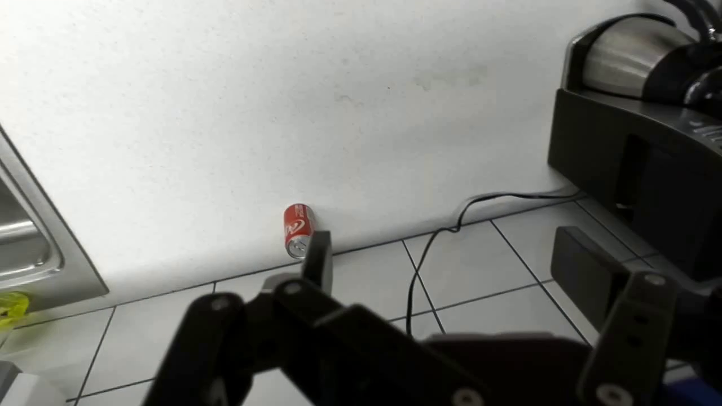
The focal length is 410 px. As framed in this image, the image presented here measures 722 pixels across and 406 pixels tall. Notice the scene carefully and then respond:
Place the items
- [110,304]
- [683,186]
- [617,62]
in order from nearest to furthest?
[683,186], [617,62], [110,304]

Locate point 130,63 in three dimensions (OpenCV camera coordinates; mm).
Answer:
(-342, -206, 610)

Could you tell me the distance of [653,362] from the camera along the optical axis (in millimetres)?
80

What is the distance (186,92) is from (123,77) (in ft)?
0.292

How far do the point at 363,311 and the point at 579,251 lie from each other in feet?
0.285

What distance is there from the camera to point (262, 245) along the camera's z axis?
0.826 meters

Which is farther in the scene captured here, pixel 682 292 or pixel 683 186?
pixel 683 186

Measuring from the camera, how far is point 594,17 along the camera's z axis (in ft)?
2.251

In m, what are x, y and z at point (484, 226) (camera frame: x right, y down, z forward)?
(0.252, 0.049, 0.862)

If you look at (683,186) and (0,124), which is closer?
(683,186)

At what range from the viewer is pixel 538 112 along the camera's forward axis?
77.0 cm

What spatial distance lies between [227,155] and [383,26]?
1.096 ft

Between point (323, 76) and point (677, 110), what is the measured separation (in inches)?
19.84

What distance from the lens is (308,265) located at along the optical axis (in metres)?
0.129

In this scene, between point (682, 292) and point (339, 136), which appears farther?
point (339, 136)

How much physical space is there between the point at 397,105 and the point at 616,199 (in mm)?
374

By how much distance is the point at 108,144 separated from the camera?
2.193 feet

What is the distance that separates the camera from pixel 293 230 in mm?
741

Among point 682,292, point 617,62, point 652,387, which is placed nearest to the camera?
point 652,387

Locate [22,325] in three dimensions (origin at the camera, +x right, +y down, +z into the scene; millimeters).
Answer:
(-671, 241, 817)

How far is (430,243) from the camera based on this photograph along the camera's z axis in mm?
841

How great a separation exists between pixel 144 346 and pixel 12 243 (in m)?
0.301

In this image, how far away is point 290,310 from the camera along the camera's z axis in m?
0.106
